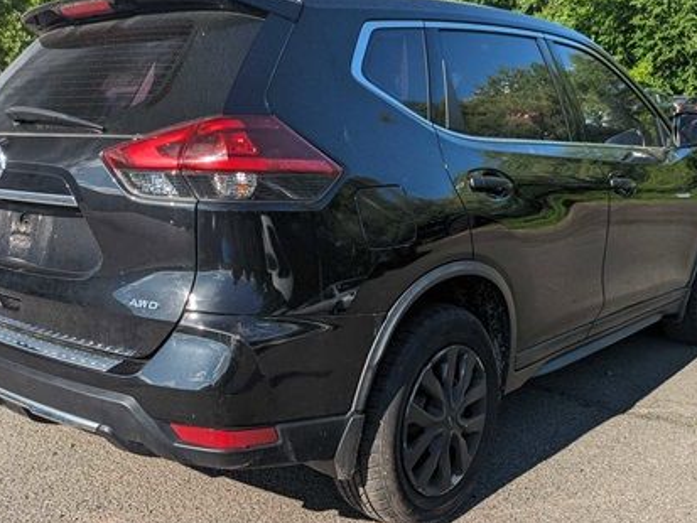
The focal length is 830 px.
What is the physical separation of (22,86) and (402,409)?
183 cm

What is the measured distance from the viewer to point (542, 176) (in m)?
3.47

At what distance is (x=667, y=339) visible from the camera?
17.7ft

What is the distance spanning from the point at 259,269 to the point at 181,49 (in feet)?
2.57

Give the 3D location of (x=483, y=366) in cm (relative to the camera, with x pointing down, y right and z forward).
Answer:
(40, 51, 318)

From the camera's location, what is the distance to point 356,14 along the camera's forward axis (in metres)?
2.83

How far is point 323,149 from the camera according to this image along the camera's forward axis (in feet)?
8.18

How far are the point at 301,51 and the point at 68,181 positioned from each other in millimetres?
820

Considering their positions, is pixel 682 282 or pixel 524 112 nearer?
pixel 524 112

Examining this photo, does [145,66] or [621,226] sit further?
[621,226]

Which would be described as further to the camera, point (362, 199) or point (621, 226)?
point (621, 226)

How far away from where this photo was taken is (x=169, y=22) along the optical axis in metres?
2.71

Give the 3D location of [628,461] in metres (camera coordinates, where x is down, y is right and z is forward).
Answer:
(0.85, 1.19, 3.59)

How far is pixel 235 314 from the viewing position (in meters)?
2.33

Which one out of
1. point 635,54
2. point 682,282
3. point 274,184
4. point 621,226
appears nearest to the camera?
point 274,184

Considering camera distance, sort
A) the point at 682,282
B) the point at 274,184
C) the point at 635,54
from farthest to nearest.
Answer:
the point at 635,54
the point at 682,282
the point at 274,184

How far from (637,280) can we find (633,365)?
0.80 m

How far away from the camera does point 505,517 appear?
10.2 feet

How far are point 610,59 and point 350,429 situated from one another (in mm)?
2704

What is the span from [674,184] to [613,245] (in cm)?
82

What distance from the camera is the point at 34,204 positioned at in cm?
269

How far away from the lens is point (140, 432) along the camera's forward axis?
2.43 m

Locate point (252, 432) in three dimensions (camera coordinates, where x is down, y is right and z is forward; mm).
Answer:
(501, -282, 2405)
